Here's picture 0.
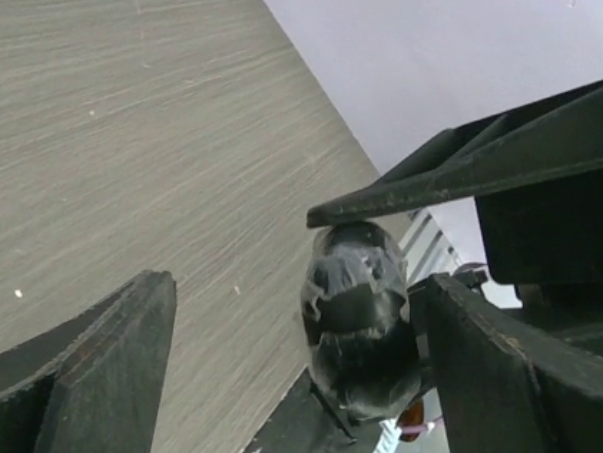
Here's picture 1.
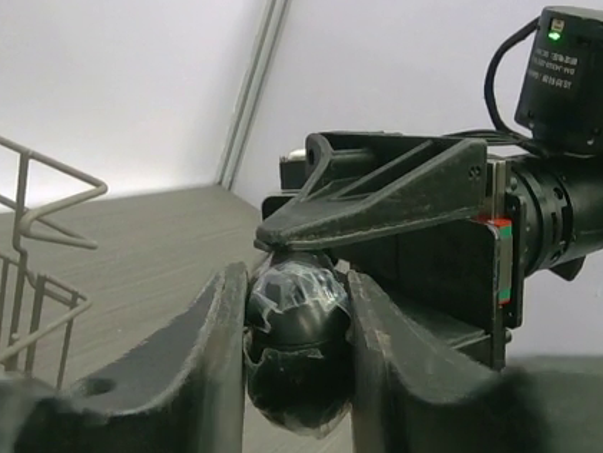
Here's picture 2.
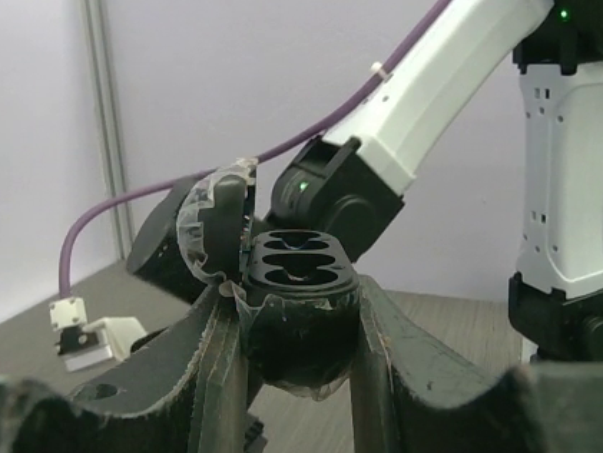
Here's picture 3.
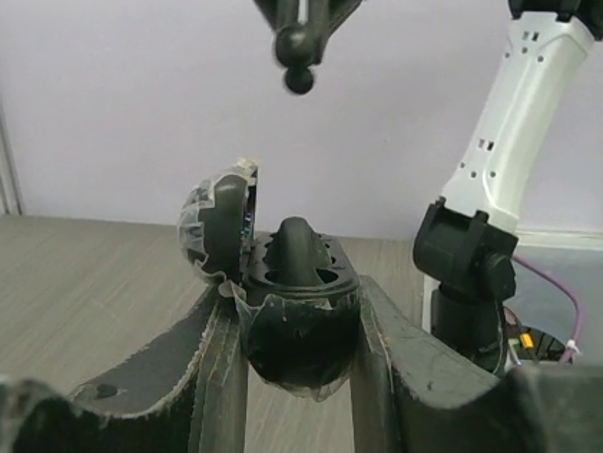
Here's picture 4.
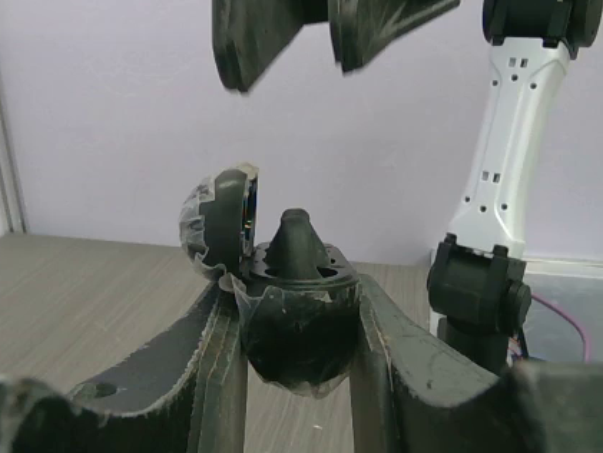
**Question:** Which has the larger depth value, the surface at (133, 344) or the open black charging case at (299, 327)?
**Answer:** surface at (133, 344)

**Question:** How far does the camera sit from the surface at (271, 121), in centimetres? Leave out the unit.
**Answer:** 82.9

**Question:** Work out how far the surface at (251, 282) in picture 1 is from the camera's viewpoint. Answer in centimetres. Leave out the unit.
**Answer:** 13.4

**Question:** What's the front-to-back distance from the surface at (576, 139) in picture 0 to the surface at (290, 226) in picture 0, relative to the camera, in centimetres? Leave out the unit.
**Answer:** 44.7

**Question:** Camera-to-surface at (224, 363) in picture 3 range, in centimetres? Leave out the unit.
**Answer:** 9.2

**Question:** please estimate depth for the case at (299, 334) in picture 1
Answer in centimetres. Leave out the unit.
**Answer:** 11.7

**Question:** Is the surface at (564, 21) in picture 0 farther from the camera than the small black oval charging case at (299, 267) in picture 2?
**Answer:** yes

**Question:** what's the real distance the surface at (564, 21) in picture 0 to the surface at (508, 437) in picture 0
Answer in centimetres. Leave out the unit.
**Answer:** 68.1

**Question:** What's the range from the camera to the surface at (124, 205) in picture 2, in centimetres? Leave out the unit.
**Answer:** 105.5

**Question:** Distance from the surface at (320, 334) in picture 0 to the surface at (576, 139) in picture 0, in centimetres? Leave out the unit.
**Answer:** 8.5

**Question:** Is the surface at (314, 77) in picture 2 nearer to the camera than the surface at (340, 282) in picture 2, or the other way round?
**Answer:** surface at (340, 282) in picture 2

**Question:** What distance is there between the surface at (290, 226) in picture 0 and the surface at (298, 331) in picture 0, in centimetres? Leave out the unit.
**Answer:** 11.4

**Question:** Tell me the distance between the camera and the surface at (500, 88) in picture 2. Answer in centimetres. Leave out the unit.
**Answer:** 75.7

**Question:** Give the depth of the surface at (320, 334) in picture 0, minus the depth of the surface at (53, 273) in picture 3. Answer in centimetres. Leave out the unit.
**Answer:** -65.8

